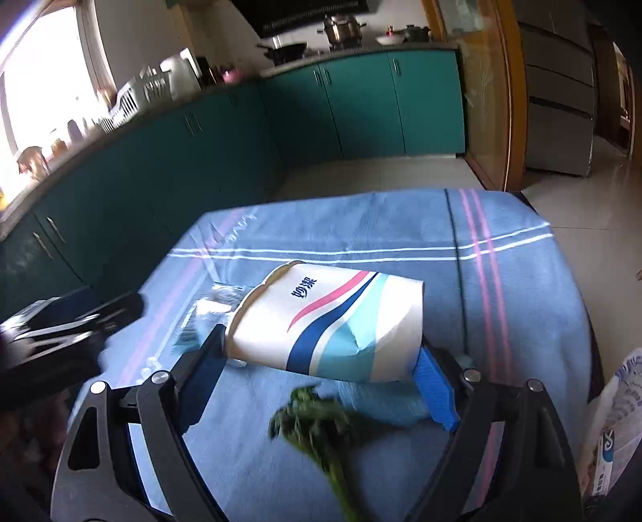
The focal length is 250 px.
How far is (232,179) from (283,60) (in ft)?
3.32

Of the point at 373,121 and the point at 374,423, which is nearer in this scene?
the point at 374,423

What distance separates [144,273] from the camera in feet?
2.26

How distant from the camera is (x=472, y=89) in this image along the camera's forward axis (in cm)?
91.6

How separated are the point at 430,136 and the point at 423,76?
0.41m

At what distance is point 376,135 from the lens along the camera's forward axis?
143.0 centimetres

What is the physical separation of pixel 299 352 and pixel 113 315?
0.374 feet

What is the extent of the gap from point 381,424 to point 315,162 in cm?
174.5

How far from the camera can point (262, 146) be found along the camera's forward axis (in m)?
1.42

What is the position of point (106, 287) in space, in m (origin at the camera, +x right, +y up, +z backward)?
(-0.639, -0.083, -0.543)

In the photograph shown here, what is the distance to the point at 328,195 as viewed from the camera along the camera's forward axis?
1.39 m

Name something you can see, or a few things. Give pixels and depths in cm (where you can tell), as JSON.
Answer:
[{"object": "white printed bag", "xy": [618, 421]}, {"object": "white paper cup", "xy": [332, 321], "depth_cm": 10.4}]

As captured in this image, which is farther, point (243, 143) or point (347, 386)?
point (243, 143)

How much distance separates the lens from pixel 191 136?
2.840 ft

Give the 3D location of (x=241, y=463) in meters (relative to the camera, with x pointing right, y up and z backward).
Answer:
(-0.054, -0.144, -0.125)

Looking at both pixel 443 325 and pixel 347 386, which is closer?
pixel 347 386

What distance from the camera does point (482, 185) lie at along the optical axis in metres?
1.10

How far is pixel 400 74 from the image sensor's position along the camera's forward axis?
1100 mm
